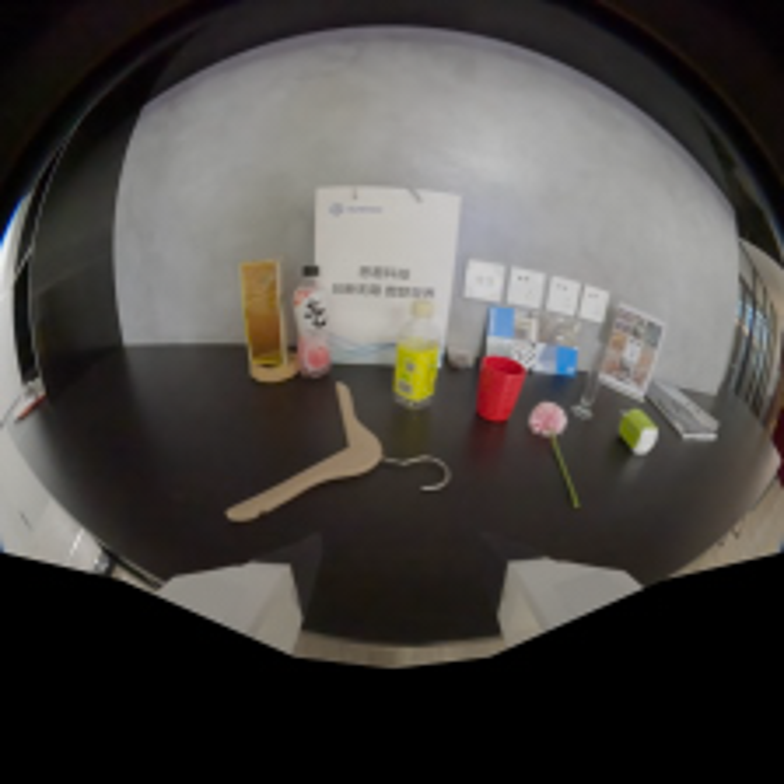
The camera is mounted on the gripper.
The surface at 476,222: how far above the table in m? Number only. 0.313
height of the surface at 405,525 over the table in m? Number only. 0.000
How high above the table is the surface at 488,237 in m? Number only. 0.283
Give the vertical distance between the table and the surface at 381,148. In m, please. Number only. 0.465
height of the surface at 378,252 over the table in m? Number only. 0.230
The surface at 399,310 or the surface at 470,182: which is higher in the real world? surface at 470,182
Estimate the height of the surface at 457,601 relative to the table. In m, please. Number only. 0.000
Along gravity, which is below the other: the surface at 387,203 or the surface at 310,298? surface at 310,298
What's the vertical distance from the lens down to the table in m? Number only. 0.270
